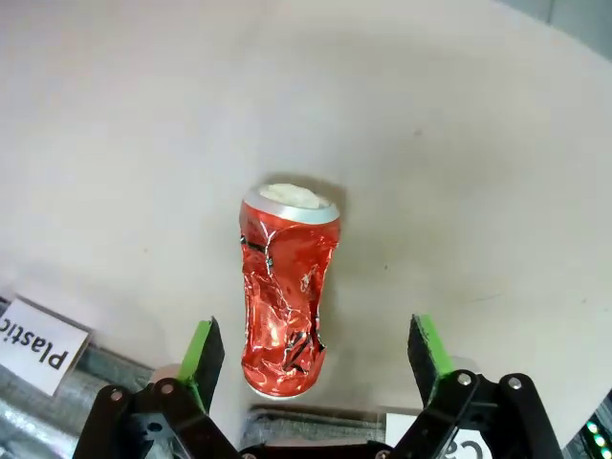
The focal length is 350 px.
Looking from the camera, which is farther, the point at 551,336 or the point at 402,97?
the point at 551,336

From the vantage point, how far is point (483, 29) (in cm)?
16.1

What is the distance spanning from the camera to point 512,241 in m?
0.202

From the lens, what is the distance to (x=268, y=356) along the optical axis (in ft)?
0.652

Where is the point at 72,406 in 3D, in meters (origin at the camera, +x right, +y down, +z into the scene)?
(-0.191, 0.139, 0.212)

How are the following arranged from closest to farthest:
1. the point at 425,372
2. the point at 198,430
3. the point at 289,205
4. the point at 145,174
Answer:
the point at 198,430 < the point at 425,372 < the point at 289,205 < the point at 145,174

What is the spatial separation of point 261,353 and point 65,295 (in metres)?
0.205

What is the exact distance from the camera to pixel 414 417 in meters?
0.259

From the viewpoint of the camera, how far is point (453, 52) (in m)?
0.169

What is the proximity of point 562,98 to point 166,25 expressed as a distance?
25.8 centimetres

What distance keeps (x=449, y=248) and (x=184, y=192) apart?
6.91 inches

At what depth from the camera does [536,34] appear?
0.155 meters

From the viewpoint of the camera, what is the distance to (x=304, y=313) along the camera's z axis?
19.0 centimetres

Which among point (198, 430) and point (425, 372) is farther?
point (425, 372)

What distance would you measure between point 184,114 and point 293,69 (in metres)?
0.073

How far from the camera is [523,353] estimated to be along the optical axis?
231 mm

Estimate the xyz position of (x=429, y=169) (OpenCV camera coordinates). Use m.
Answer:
(0.073, -0.039, 0.194)
